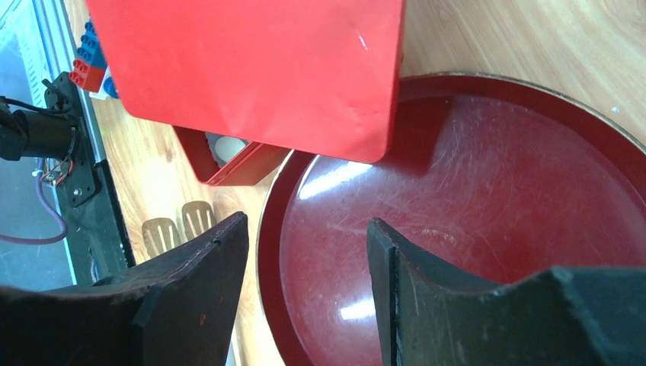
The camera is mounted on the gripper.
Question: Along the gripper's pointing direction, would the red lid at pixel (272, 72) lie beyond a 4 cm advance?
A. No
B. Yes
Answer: B. Yes

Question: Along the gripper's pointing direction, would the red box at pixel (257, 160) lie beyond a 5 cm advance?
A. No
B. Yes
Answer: B. Yes

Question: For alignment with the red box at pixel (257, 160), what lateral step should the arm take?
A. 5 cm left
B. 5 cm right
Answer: A. 5 cm left

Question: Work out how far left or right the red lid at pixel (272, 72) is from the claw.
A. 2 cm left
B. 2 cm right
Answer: A. 2 cm left

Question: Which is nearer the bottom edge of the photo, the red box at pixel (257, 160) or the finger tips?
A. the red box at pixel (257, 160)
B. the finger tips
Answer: B. the finger tips

